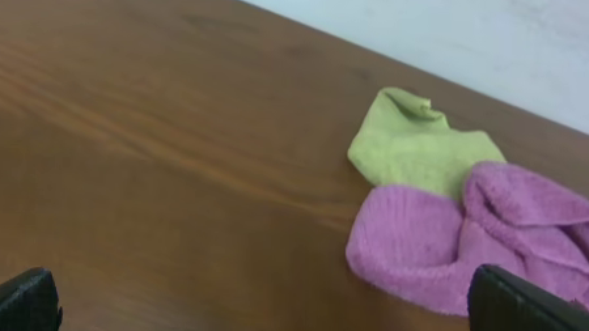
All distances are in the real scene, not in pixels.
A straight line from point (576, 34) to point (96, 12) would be 60.6 centimeters long.
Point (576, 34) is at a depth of 58.3 centimeters.
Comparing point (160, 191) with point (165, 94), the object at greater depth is point (165, 94).
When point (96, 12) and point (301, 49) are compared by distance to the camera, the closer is point (96, 12).
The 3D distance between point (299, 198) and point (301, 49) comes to 25.7 centimeters.
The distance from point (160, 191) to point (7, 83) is 16.4 centimeters.
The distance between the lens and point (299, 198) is 36.2 centimeters.
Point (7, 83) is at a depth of 32.9 centimeters.
